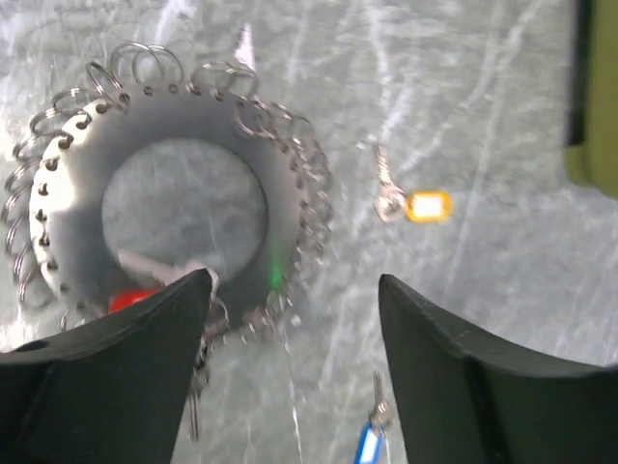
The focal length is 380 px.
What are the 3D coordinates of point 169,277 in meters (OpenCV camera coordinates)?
(-0.074, 0.023, 0.202)

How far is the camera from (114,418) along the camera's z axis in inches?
3.00

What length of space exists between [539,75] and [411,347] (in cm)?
33.5

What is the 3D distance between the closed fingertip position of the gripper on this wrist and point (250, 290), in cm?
8.5

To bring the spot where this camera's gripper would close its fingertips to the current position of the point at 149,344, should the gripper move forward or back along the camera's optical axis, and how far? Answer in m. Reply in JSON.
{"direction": "back", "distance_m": 0.058}

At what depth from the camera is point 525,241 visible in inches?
14.28

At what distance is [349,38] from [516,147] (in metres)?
0.191

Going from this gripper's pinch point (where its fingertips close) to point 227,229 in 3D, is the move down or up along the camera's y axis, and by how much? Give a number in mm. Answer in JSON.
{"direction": "up", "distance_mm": 20}

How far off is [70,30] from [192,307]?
0.135 m

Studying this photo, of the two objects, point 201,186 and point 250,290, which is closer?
point 201,186

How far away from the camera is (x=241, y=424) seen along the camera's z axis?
24.1 centimetres

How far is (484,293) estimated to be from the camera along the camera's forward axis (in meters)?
0.344

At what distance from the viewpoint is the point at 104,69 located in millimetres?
170

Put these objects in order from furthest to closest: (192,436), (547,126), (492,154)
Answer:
(547,126) → (492,154) → (192,436)

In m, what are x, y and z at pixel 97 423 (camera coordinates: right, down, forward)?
(-0.040, 0.036, 0.070)

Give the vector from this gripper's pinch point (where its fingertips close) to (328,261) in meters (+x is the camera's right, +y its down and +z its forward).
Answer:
(0.020, 0.000, 0.103)

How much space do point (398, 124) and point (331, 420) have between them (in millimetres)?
220

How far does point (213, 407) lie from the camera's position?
0.229m

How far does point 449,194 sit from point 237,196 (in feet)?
0.570

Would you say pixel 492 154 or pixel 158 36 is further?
pixel 492 154

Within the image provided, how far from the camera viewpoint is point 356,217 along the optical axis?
25.7 cm

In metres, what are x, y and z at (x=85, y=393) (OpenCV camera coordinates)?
(-0.039, 0.028, 0.066)

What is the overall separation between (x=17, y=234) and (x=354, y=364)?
8.75 inches

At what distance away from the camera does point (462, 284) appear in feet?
1.069

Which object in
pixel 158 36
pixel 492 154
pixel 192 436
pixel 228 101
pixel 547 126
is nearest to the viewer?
pixel 158 36

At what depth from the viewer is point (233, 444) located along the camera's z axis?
241 mm
